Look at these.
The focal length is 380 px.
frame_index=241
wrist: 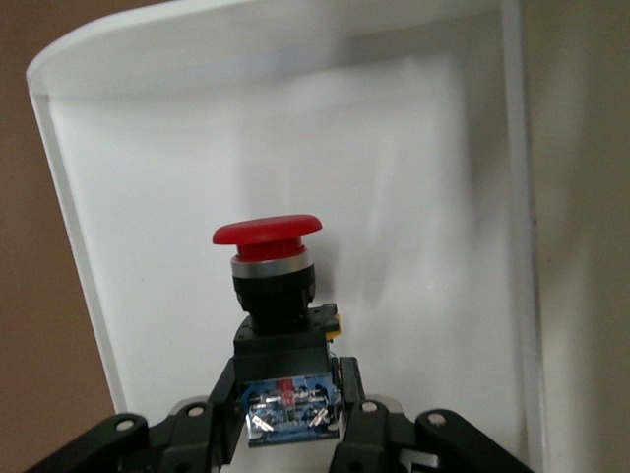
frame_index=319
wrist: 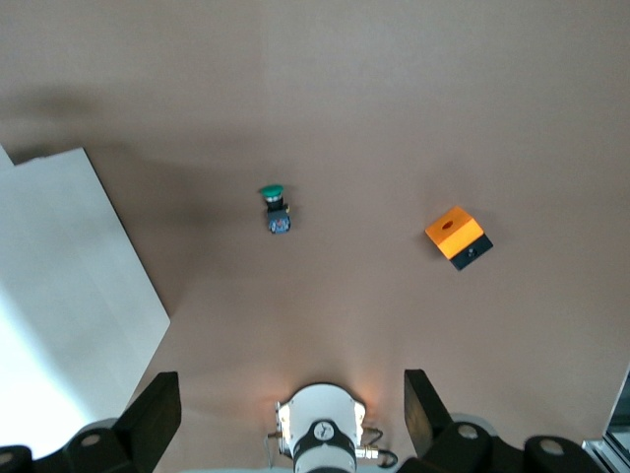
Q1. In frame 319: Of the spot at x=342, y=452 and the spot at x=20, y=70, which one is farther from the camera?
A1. the spot at x=342, y=452

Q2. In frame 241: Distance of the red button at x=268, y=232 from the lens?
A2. 0.127 m

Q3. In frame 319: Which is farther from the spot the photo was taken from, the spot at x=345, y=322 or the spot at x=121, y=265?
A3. the spot at x=345, y=322

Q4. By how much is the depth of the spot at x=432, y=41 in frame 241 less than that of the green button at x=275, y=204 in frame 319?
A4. 0.475 m

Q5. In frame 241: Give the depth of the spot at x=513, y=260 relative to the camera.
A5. 0.184 m

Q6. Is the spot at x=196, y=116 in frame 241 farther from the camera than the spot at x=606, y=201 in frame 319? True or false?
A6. false

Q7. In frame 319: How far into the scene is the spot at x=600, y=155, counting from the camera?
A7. 0.651 m

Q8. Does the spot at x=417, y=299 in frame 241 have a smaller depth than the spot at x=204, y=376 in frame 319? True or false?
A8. true

